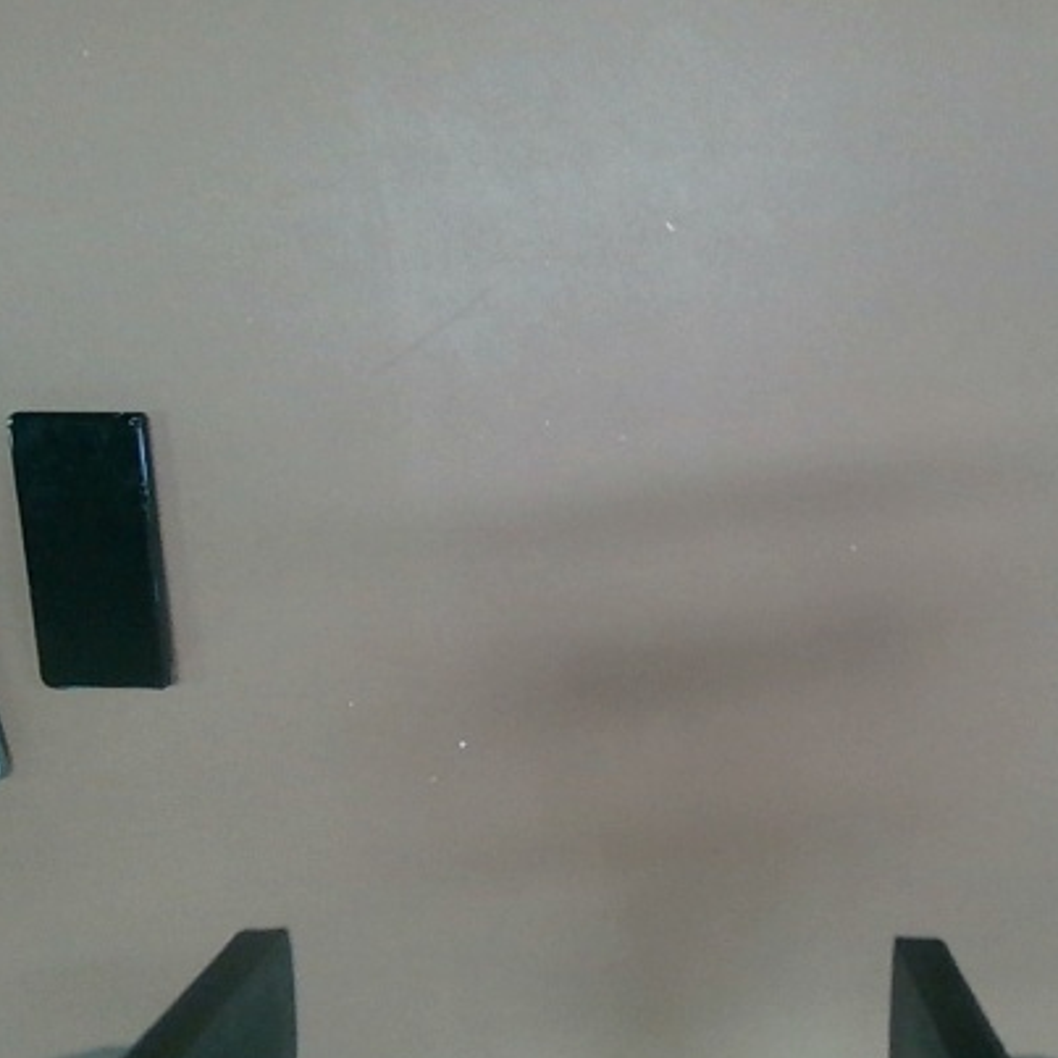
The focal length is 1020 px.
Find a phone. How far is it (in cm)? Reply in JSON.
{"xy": [90, 550], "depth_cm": 56.7}
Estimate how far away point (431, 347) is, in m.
0.549
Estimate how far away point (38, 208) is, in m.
0.526
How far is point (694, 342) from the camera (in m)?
0.552
